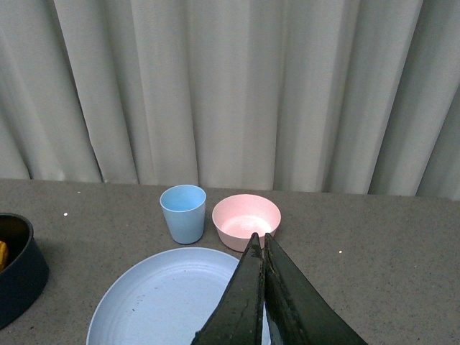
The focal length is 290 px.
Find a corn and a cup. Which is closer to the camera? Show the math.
Corn: pixel (3, 249), depth ≈ 45.4 cm
Cup: pixel (182, 203), depth ≈ 52.1 cm
Comparison: 45.4 < 52.1
Closer to the camera: corn
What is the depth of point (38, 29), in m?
0.495
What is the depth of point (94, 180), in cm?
67.9
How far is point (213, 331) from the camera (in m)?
0.060
